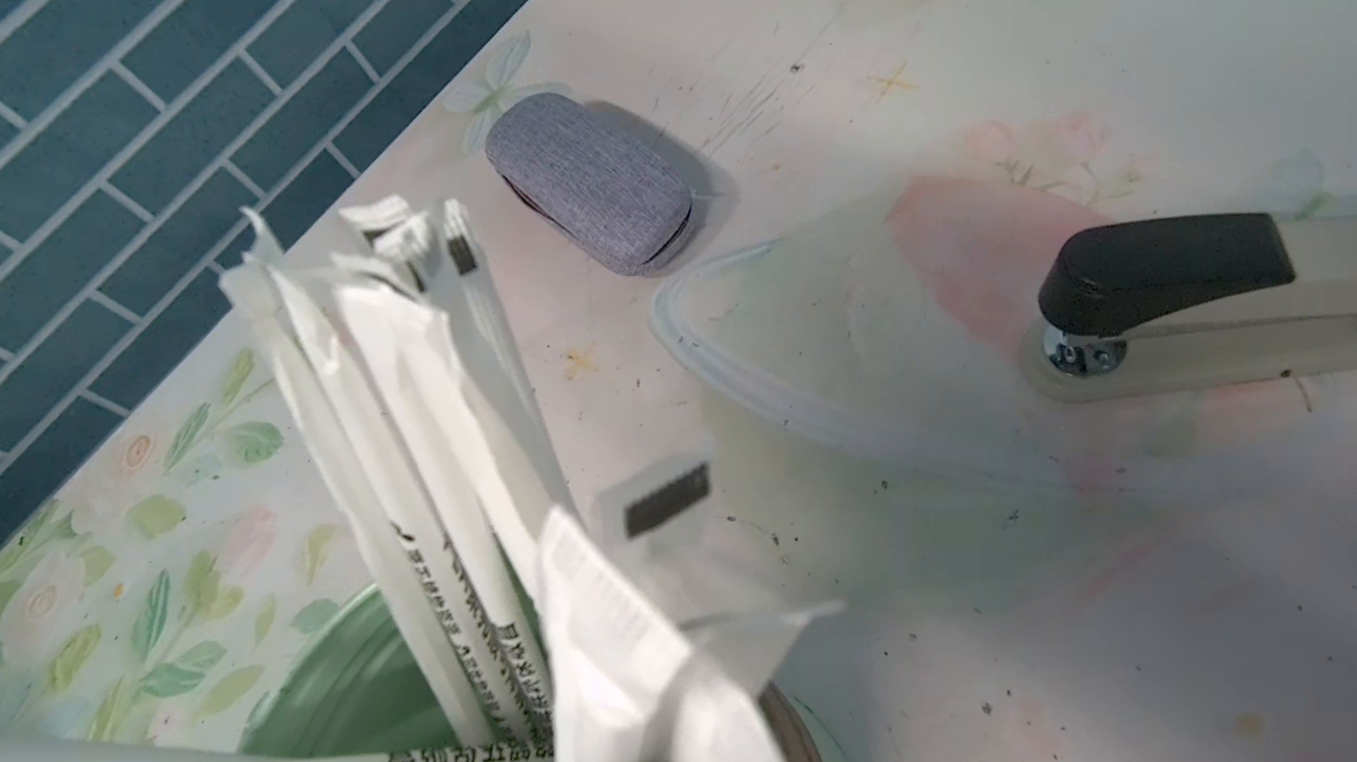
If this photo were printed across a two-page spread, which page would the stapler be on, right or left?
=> right
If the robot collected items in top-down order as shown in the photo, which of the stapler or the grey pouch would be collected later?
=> the stapler
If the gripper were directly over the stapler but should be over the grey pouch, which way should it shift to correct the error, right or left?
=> left
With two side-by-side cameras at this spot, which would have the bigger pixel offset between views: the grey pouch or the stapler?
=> the stapler
